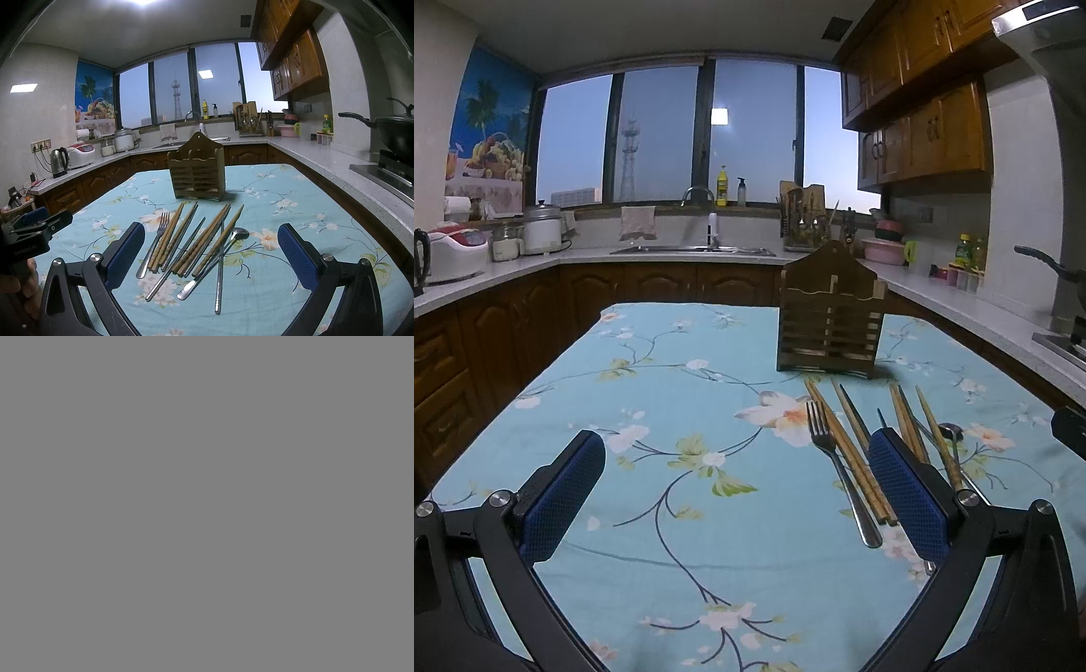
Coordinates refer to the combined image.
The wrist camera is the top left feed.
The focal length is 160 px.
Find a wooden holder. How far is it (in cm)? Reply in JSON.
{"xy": [196, 174], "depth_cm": 42.8}
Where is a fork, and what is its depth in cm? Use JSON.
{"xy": [155, 241], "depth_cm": 27.7}
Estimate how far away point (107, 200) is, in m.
0.49
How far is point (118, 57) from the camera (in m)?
1.58
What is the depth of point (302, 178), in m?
0.51
